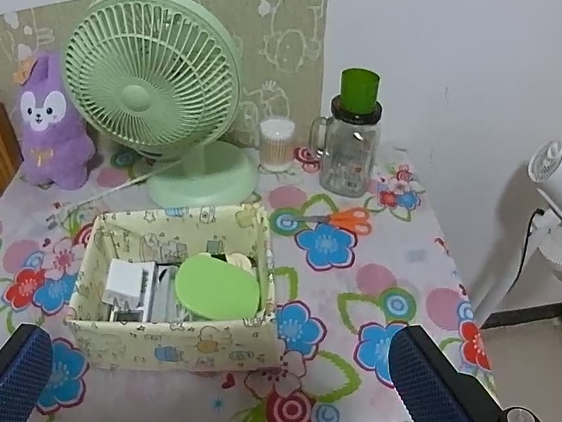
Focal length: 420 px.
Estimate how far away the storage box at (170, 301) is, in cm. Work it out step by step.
Actual span ≈ 17.5 cm
Opposite edges: (164, 209), (175, 369)
Apparent span = √((175 − 164)² + (369 − 209)²) = 160 px
Depth = focal length × actual span / apparent span = 420 × 17.5 / 160 = 45.9 cm
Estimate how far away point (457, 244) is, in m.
0.879
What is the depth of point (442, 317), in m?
0.442
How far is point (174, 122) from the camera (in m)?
0.461
